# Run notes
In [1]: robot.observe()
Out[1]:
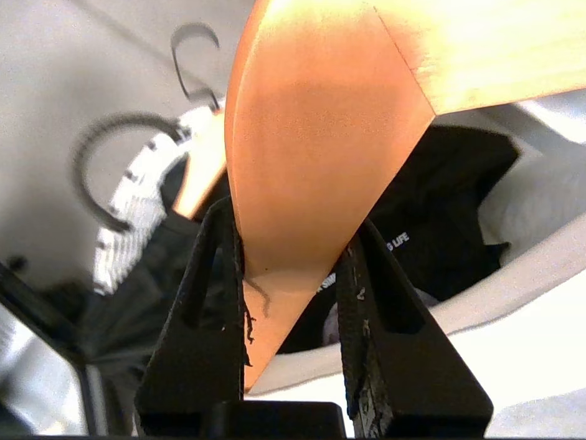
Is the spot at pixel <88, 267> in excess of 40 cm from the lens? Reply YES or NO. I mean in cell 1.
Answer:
YES
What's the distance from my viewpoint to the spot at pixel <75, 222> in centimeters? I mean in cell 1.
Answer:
72.0 cm
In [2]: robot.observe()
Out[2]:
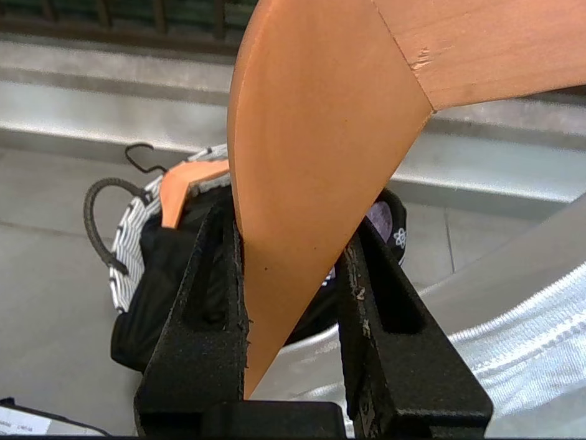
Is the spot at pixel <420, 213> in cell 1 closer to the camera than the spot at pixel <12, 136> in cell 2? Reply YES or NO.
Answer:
YES
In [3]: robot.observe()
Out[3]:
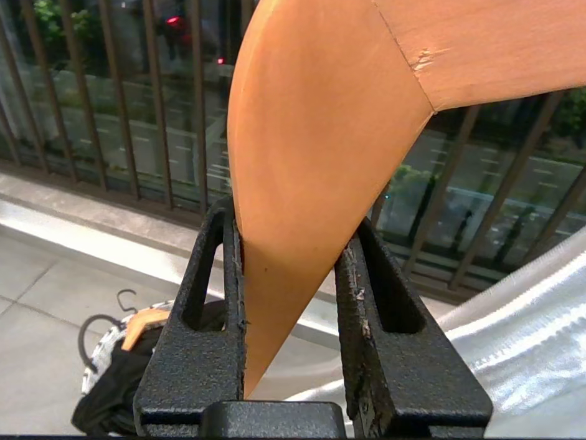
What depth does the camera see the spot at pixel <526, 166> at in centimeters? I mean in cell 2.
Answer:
92.7 cm
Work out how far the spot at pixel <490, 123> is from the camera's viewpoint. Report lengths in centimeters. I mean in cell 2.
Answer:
83.0 cm
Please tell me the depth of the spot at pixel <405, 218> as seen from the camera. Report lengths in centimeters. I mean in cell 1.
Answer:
37.2 cm
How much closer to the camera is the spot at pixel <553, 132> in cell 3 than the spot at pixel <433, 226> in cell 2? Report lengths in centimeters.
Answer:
14.1 cm
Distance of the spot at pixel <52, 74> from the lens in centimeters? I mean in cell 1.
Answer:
73.1 cm
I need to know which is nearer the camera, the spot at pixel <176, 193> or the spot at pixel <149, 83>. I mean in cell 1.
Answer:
the spot at pixel <176, 193>
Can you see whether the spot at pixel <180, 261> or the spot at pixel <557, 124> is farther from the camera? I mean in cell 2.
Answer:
the spot at pixel <557, 124>
